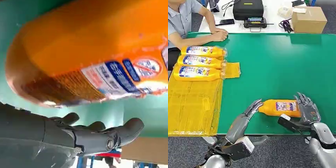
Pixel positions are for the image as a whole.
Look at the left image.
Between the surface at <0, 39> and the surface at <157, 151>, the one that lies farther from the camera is the surface at <157, 151>.
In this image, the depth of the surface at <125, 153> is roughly 768 mm.
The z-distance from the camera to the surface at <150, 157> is 699 mm.
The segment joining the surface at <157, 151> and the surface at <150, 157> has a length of 38 mm.
